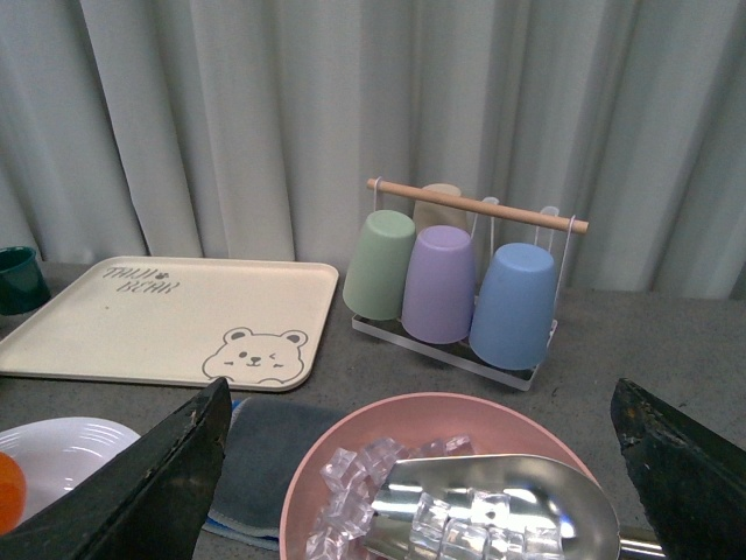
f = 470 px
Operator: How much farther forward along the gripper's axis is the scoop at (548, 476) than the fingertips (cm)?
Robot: 11.4
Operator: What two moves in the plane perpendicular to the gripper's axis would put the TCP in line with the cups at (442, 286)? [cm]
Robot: right 5.8 and down 16.0
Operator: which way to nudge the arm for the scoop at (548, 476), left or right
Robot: right
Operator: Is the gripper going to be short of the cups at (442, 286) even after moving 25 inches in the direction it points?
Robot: No.
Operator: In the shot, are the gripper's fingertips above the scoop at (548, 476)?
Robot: Yes.
